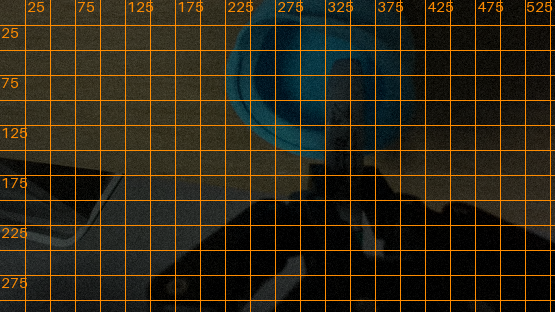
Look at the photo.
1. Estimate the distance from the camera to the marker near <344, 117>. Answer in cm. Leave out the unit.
15.5
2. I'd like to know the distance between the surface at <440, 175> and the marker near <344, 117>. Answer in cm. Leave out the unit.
19.6
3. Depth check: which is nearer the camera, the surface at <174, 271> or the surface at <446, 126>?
surface at <174, 271>
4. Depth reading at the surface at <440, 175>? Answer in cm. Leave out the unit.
30.4
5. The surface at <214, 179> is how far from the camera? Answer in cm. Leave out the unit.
43.4
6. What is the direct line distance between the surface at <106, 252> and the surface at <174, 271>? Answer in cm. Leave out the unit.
91.3
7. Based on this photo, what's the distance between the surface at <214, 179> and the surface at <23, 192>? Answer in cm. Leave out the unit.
65.4
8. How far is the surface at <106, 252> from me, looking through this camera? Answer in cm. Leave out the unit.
85.6
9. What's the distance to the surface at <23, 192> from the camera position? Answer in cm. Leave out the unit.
78.8
